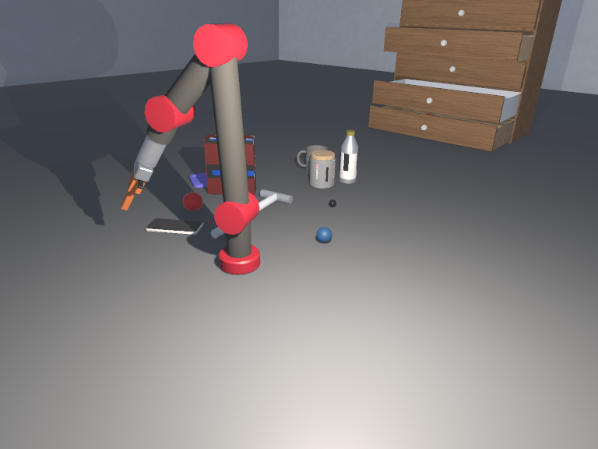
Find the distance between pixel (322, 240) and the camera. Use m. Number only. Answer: 1.18
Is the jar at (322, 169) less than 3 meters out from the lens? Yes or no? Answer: yes
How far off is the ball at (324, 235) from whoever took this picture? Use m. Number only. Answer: 1.18
